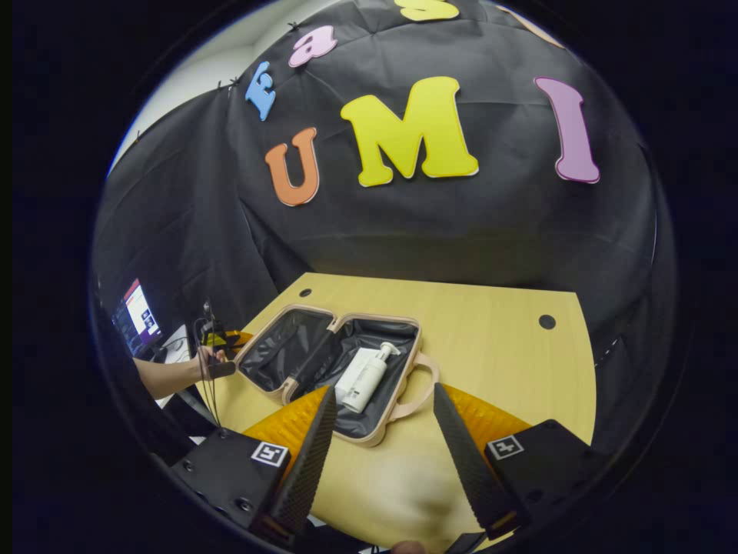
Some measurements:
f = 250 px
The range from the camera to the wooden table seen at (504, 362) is 0.46 m.
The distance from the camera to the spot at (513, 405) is 0.36 m.
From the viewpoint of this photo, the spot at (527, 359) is 0.45 m away.
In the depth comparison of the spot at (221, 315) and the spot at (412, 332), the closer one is the spot at (412, 332).
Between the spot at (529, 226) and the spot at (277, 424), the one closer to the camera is the spot at (277, 424).
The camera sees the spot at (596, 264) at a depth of 0.52 m.
